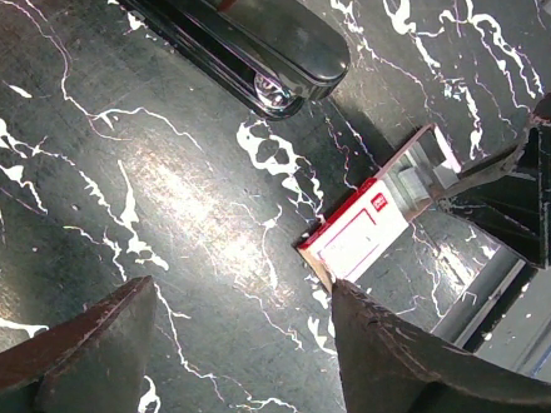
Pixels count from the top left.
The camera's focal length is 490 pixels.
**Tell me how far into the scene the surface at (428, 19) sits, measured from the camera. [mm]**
332 mm

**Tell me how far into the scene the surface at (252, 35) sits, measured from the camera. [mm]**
216 mm

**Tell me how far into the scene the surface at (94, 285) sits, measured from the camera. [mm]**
251 mm

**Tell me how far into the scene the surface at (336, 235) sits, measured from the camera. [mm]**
300 mm

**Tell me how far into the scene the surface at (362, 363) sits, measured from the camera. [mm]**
113 mm

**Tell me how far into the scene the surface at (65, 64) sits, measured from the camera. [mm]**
239 mm

